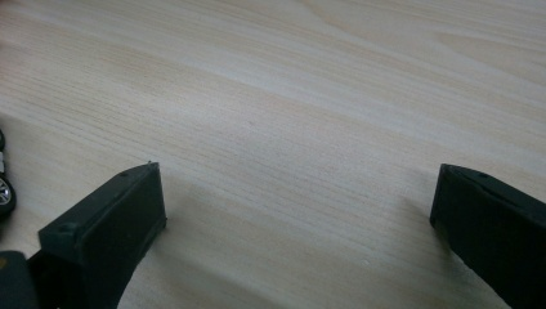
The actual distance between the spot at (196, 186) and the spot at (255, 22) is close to 93mm.
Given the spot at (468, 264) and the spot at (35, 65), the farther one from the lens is the spot at (35, 65).
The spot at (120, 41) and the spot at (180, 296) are 123mm apart.
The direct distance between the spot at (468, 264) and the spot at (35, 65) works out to 188mm.
